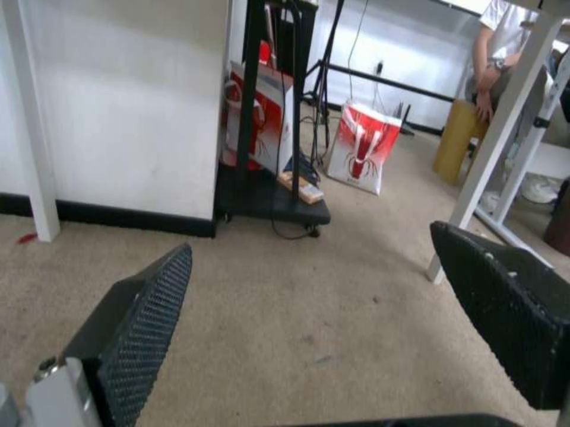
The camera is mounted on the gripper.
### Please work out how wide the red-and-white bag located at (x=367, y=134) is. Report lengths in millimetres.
262

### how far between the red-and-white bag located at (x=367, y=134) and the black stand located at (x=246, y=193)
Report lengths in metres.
0.69

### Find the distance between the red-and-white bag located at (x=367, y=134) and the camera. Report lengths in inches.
54

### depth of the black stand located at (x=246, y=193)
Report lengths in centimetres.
100

